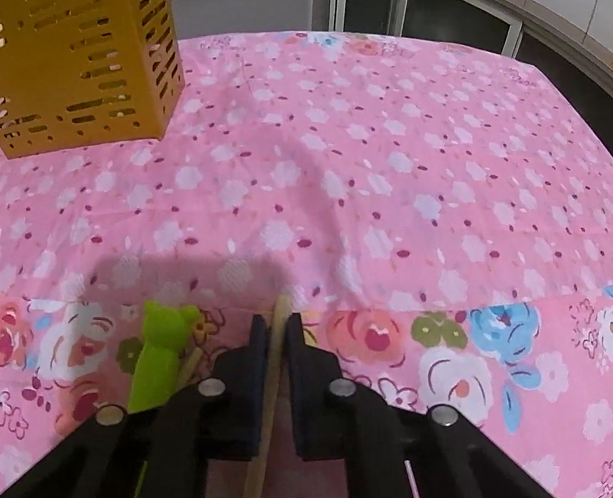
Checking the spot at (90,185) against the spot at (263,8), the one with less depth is the spot at (90,185).
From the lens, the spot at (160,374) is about 4.0 inches away.
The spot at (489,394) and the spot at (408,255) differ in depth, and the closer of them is the spot at (489,394).
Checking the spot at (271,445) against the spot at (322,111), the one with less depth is the spot at (271,445).
